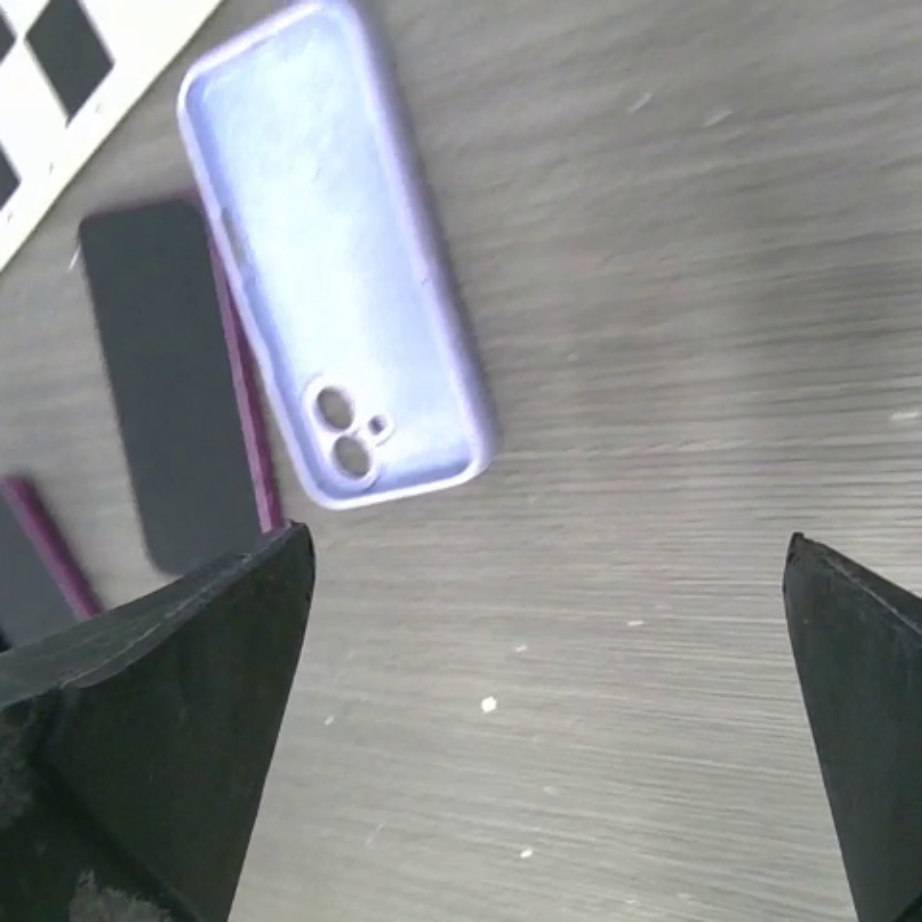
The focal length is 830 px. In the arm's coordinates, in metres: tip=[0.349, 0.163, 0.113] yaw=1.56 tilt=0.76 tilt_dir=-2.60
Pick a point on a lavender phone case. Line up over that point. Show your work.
Lavender phone case: at (292, 110)
Going straight down, the gripper lands at: (709, 442)
Error right in the image ≈ -0.139 m
Error up in the image ≈ 0.097 m
Image right, in the arm's axes = (cos(yaw), sin(yaw)) = (cos(1.56), sin(1.56)) = (0.011, 1.000)
Image up, in the arm's axes = (-sin(yaw), cos(yaw)) = (-1.000, 0.011)
Move = error right · image right + error up · image up = -0.139 · (0.011, 1.000) + 0.097 · (-1.000, 0.011) = (-0.099, -0.138) m
New position = tip + move = (0.349, 0.163) + (-0.099, -0.138) = (0.250, 0.025) m
Length of the move = √((-0.099)² + (-0.138)²) = 0.170 m
Lined up before the move (within 0.02 m)? 0.170 ≥ 0.02, so no
